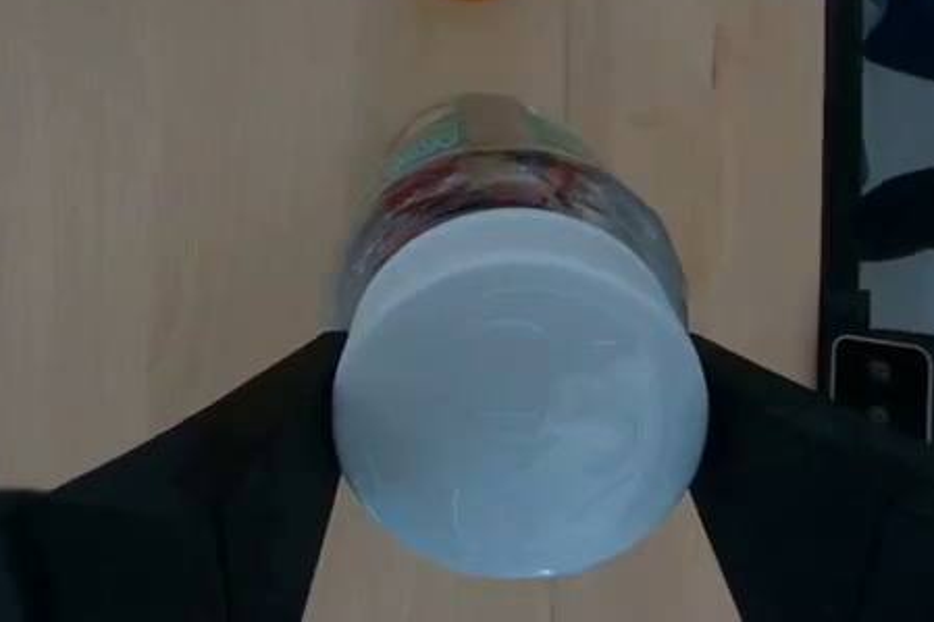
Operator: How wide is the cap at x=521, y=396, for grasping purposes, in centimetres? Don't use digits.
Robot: Five centimetres
